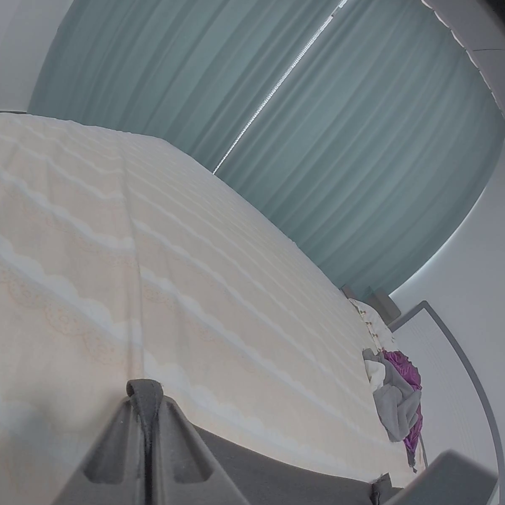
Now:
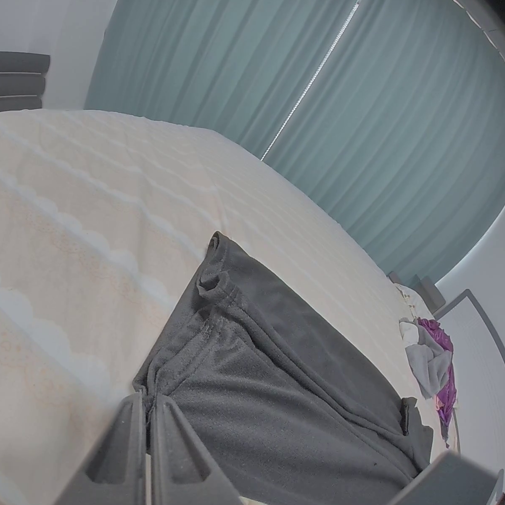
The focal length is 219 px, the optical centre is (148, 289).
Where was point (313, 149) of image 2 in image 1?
[269, 161]
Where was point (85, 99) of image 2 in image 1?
[30, 98]
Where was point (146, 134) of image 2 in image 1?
[56, 143]
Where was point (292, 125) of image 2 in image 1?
[250, 135]
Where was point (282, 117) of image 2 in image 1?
[239, 126]
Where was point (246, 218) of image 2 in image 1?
[186, 288]
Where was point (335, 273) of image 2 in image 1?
[304, 333]
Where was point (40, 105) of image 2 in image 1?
out of view
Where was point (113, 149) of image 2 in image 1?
out of view
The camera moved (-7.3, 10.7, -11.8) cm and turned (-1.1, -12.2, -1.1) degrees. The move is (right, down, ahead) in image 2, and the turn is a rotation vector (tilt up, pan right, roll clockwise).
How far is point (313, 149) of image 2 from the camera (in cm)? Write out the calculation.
In image 1: (269, 161)
Lens distortion: too large to triangulate
Depth: about 103.9 cm
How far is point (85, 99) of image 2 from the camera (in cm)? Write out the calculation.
In image 1: (30, 98)
Lens distortion: too large to triangulate
Depth: about 161.0 cm
